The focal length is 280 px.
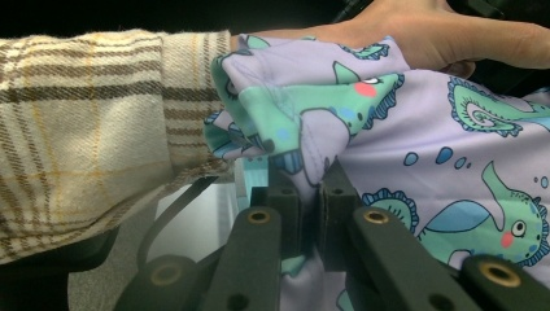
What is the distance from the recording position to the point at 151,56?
0.16 meters

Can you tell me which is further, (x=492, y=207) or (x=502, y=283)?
(x=492, y=207)

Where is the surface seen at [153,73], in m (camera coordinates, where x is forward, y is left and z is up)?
(0.158, 0.068, 0.047)

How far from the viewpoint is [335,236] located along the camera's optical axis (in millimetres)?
81

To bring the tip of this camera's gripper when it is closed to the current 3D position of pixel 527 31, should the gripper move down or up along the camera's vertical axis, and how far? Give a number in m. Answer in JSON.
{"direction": "up", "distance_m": 0.074}

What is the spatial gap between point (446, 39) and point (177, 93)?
15.5 centimetres

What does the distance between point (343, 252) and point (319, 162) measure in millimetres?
29

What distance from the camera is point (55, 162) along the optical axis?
15.5cm

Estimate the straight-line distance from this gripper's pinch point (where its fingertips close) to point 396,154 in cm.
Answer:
5.1

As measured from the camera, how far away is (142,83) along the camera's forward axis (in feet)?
0.52

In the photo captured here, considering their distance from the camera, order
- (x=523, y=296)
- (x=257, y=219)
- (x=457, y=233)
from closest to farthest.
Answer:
(x=523, y=296) → (x=257, y=219) → (x=457, y=233)

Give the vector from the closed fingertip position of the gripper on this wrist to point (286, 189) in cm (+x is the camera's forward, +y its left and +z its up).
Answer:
(-2.7, 0.5, -0.2)

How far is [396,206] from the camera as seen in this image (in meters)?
0.14

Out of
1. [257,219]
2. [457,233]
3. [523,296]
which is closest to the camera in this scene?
[523,296]

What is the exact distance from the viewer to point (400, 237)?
0.07 m

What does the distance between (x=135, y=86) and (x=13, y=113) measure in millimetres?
61

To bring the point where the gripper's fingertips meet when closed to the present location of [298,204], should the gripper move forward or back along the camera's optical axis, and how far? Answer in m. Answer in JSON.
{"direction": "back", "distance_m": 0.029}

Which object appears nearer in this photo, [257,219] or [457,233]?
[257,219]

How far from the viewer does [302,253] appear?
0.289ft

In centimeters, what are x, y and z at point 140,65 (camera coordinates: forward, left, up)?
(15.8, 7.5, 5.1)

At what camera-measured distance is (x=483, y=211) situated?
0.14 m

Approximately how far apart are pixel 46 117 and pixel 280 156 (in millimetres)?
140

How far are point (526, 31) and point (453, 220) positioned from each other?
0.11 meters

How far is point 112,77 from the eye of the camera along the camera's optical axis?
0.512 ft

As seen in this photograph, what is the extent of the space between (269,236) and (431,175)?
0.10m

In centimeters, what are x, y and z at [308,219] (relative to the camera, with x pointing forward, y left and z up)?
(9.1, -1.1, -2.0)

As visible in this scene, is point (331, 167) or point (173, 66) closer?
point (331, 167)
